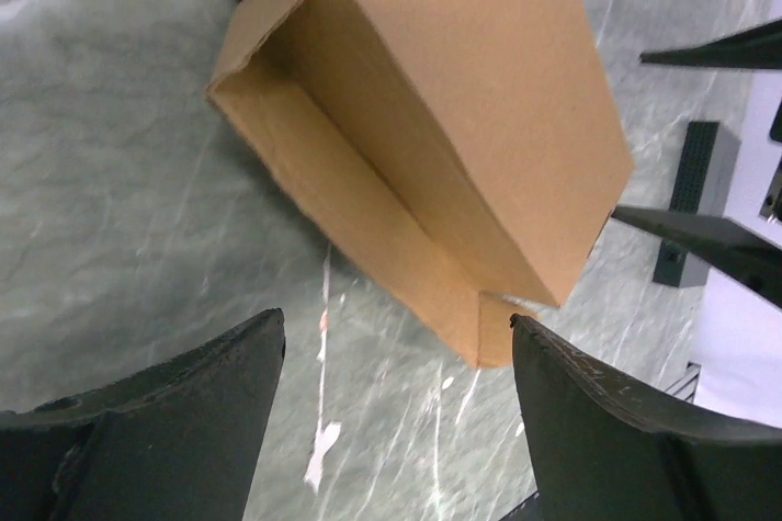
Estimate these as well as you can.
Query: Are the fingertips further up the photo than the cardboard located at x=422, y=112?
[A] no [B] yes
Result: [A]
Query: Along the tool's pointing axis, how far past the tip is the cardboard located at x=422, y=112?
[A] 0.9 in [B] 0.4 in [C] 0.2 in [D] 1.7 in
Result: [D]
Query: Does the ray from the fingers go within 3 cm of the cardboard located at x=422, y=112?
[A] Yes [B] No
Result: [B]
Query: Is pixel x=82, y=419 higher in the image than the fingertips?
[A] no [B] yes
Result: [A]
